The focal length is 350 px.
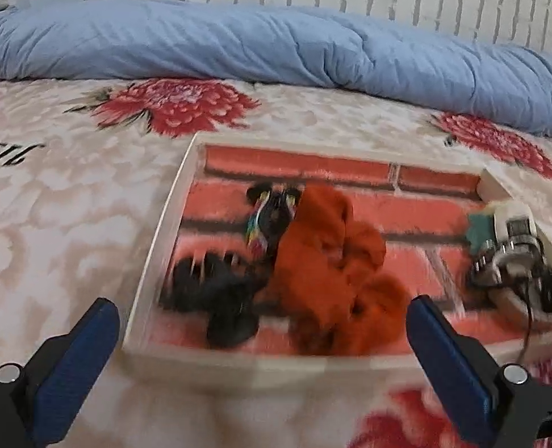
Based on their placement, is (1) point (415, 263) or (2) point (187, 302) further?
(1) point (415, 263)

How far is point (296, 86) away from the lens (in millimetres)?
641

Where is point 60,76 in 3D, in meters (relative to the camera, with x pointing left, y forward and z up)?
(0.452, 0.589, 0.304)

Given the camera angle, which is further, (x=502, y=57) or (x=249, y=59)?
(x=502, y=57)

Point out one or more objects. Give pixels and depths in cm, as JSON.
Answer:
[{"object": "tag", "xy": [518, 227], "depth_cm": 25.7}, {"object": "shallow white tray", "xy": [158, 249], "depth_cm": 20.4}, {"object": "orange scrunchie", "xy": [335, 277], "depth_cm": 18.2}, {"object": "rolled blue duvet", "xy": [289, 50], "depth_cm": 59.8}]

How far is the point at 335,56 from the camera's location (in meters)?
0.60

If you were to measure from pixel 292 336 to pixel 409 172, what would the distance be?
0.816 ft

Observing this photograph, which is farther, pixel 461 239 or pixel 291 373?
pixel 461 239

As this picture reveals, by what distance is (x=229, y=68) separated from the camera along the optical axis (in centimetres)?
60.8

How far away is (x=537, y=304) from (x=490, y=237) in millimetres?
75

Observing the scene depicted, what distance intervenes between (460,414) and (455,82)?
0.72 meters

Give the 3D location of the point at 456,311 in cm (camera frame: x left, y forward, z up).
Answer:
(-12.9, 22.3, -6.4)

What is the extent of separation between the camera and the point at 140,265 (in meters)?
0.22

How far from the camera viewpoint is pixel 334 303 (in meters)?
0.17

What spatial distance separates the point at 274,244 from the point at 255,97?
410 millimetres

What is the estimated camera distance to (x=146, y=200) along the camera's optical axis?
0.28 meters

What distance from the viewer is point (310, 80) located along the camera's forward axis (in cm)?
63.3

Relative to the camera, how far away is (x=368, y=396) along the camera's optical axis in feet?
0.55
